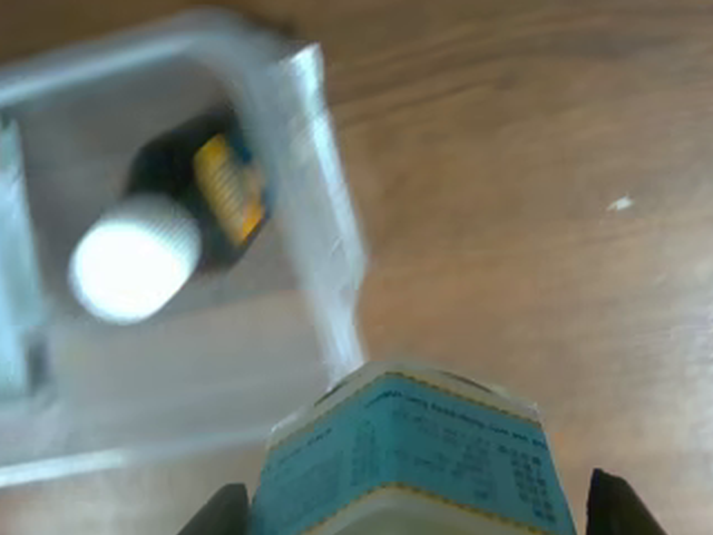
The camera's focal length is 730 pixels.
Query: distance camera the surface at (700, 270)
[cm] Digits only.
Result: 30.2
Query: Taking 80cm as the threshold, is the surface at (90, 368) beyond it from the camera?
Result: no
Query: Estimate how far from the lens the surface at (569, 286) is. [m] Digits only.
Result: 0.315
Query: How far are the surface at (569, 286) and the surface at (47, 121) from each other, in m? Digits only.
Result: 0.241
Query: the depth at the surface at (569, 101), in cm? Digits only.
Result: 28.4
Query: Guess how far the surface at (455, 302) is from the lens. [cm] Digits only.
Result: 32.6
